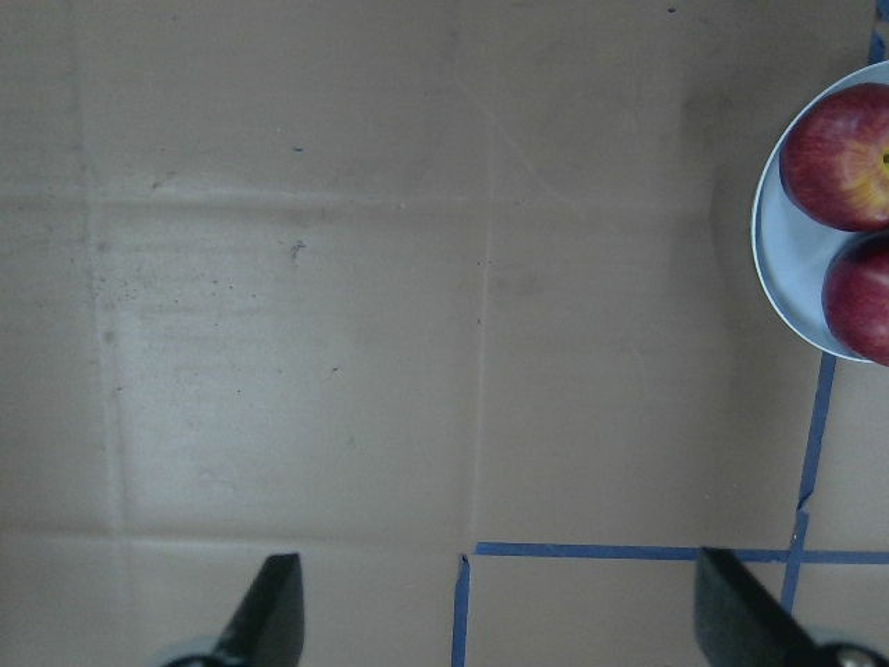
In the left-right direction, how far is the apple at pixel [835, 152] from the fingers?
Looks like 190 mm right.
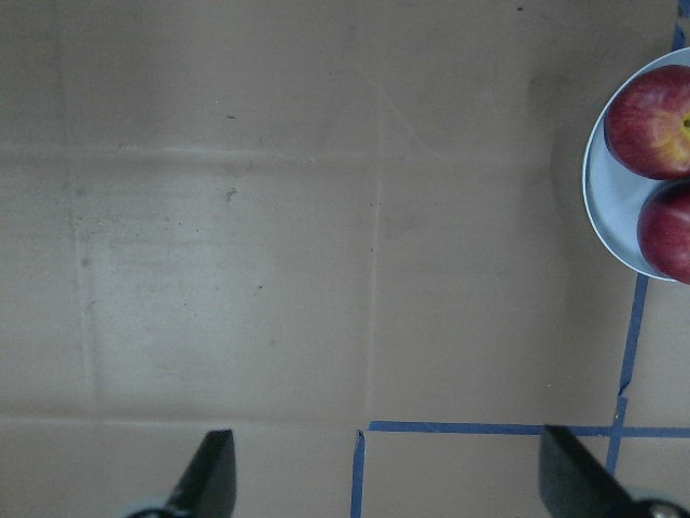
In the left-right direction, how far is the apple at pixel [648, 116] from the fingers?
Looks like 190 mm right.
